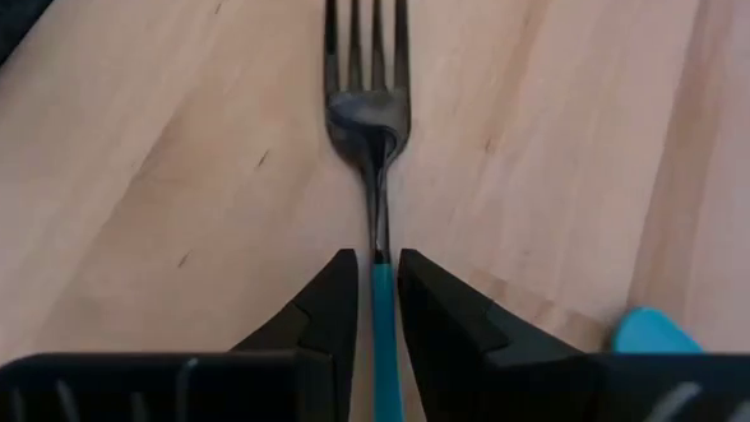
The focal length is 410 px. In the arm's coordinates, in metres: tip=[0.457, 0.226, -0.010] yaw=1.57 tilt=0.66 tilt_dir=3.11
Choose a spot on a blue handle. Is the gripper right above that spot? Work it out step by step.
Blue handle: pixel (382, 297)
Going straight down, the gripper lands at: (382, 264)
Error right in the image ≈ -0.001 m
Error up in the image ≈ -0.009 m
Image right, in the arm's axes = (cos(yaw), sin(yaw)) = (cos(1.57), sin(1.57)) = (0.001, 1.000)
Image up, in the arm's axes = (-sin(yaw), cos(yaw)) = (-1.000, 0.001)
Move = error right · image right + error up · image up = -0.001 · (0.001, 1.000) + (-0.009) · (-1.000, 0.001) = (0.009, -0.001) m
Goal = tip + move = (0.457, 0.226) + (0.009, -0.001) = (0.466, 0.225) m
Distance to move = √(0.009² + (-0.001)²) = 0.009 m
Lined up (within 0.02 m)? 0.009 < 0.02, so yes
